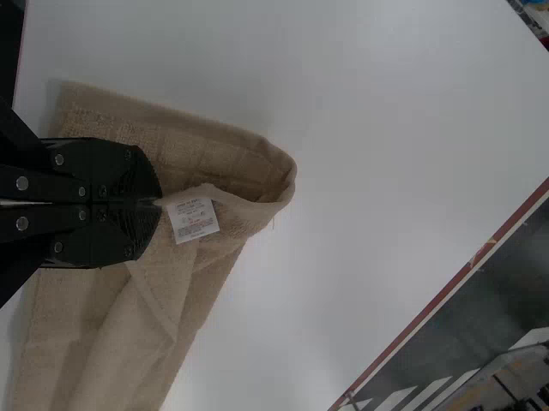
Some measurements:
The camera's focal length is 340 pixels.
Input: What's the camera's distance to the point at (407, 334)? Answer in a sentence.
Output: In this image, the depth of the point at (407, 334) is roughly 312.7 cm.
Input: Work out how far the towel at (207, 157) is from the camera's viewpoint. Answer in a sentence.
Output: The range from the camera to the towel at (207, 157) is 24.7 cm.
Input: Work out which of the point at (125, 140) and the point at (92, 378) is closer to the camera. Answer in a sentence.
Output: Checking the point at (125, 140) against the point at (92, 378), the one with less depth is the point at (125, 140).
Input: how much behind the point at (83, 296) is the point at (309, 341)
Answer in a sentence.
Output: Compared with the point at (83, 296), the point at (309, 341) is farther from the lens by 22.9 cm.
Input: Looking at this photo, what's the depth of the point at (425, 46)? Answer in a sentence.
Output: From the viewpoint of this photo, the point at (425, 46) is 26.2 cm away.
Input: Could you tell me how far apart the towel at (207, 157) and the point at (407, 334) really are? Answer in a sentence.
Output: The real-world distance between the towel at (207, 157) and the point at (407, 334) is approximately 340.5 cm.
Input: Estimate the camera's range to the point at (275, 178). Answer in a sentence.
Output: The camera sees the point at (275, 178) at a depth of 27.6 cm.
